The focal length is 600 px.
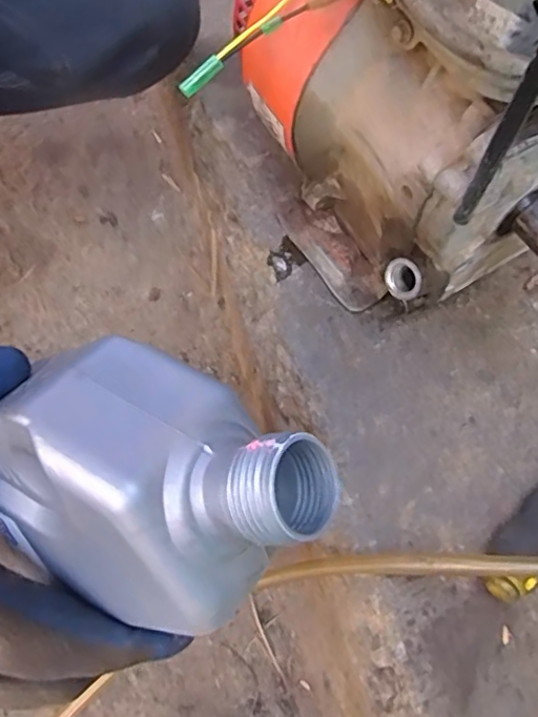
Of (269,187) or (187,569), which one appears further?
(269,187)

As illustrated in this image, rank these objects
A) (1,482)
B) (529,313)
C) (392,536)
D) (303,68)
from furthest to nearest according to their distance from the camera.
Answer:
(529,313) > (392,536) > (303,68) > (1,482)

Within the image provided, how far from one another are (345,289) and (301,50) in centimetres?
15.3

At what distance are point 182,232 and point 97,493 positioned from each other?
15.85 inches

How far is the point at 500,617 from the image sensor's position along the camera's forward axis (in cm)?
33.0

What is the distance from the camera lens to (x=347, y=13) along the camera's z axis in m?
0.282

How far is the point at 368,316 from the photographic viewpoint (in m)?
0.398

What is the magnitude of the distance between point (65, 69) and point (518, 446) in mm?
368

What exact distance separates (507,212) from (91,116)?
0.475 m

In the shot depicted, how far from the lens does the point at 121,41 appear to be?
36.4cm

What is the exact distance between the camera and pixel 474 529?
1.148ft

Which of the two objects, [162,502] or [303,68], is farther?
[303,68]

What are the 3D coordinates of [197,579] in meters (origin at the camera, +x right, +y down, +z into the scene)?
(-0.022, 0.067, 0.190)

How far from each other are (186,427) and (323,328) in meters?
0.212

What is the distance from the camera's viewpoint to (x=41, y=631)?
0.203m

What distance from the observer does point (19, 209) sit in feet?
1.892

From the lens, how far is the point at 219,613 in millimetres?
196

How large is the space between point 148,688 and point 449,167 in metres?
0.386

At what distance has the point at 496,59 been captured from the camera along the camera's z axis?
0.228m

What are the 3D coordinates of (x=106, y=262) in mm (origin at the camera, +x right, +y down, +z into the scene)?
(-148, -89, 551)

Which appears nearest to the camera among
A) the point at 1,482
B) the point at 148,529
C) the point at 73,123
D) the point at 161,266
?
the point at 148,529

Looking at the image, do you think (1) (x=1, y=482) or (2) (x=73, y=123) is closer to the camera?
(1) (x=1, y=482)

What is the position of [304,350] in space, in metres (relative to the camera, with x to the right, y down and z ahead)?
(0.023, -0.006, 0.387)
